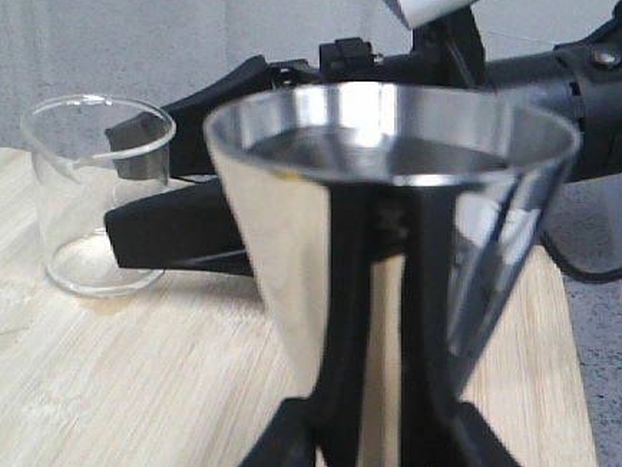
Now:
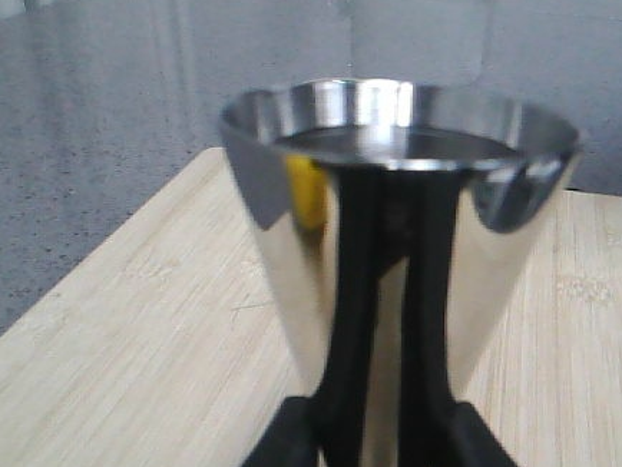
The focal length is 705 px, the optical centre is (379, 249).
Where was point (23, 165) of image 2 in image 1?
out of view
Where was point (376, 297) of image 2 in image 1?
moved
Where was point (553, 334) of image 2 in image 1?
hidden
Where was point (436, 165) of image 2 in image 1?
moved
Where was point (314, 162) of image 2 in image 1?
moved
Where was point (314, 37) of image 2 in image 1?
[163, 23]
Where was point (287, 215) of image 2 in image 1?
moved
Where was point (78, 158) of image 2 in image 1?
out of view
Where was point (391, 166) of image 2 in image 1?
moved
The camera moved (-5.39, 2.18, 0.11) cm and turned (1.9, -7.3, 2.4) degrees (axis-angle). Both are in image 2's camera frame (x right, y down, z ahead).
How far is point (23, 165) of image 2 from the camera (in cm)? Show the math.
In image 1: out of view, so can't triangulate
Estimated depth ≈ 38.1 cm
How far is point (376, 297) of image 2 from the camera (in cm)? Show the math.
In image 1: it moved, so can't triangulate
Estimated depth ≈ 8.0 cm
